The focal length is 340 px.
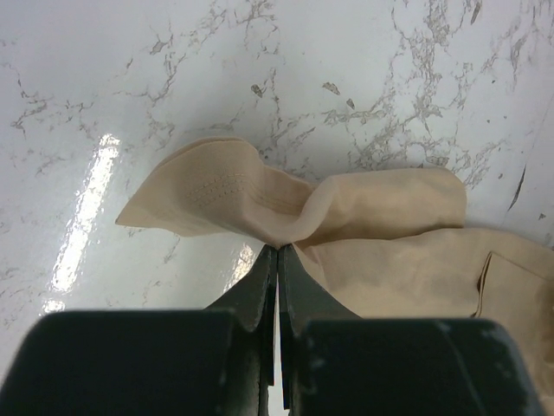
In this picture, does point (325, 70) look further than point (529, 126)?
No

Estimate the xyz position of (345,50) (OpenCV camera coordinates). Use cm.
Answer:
(5.1, -12.7, 27.0)

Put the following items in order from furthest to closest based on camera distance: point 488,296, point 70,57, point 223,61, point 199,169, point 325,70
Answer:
point 488,296
point 325,70
point 223,61
point 70,57
point 199,169

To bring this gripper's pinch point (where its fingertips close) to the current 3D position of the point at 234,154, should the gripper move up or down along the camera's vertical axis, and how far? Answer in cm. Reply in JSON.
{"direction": "up", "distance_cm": 5.0}

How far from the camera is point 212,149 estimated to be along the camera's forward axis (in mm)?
190

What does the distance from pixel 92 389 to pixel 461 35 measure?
0.372 m

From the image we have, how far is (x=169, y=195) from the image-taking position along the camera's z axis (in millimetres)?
195

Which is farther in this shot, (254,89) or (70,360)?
(254,89)

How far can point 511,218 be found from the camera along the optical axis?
36.3cm

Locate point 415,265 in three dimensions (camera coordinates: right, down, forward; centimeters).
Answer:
(11.5, 4.9, 29.1)

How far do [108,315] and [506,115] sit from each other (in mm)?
404

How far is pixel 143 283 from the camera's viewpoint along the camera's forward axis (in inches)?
9.69

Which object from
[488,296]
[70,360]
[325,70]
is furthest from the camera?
[488,296]

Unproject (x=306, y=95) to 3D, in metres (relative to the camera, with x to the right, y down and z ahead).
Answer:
(0.019, -0.089, 0.265)

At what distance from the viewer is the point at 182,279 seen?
0.837 ft

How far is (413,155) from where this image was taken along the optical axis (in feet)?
1.009

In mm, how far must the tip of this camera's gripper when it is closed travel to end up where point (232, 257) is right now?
124

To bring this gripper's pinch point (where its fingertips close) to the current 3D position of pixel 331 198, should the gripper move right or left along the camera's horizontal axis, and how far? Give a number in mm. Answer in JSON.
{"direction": "right", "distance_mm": 36}

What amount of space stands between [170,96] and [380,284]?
21.4 centimetres

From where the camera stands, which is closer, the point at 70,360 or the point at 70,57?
the point at 70,360

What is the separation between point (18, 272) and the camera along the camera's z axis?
0.219 metres

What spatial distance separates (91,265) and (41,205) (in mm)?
50

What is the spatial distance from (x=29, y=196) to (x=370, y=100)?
0.848 ft

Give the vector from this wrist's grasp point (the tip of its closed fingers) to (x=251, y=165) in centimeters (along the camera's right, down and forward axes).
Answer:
(-1.7, -4.5, 5.7)

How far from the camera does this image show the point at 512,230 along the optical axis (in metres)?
0.367

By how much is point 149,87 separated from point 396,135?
0.203 metres

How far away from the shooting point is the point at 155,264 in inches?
9.72
